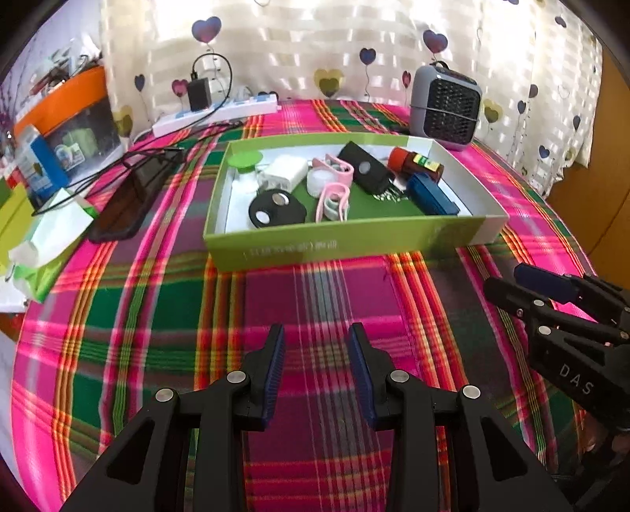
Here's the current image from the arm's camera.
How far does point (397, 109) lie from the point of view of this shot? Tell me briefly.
Point (397, 109) sits 45.0 cm from the camera.

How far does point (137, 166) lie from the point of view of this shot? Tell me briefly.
Point (137, 166) sits 25.0 cm from the camera.

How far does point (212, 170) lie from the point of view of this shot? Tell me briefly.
Point (212, 170) sits 24.1 cm from the camera.

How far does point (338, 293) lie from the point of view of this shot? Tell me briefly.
Point (338, 293) sits 15.1 cm from the camera.

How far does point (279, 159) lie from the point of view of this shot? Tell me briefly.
Point (279, 159) sits 21.3 cm from the camera.

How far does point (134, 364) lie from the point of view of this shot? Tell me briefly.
Point (134, 364) sits 11.3 cm from the camera.

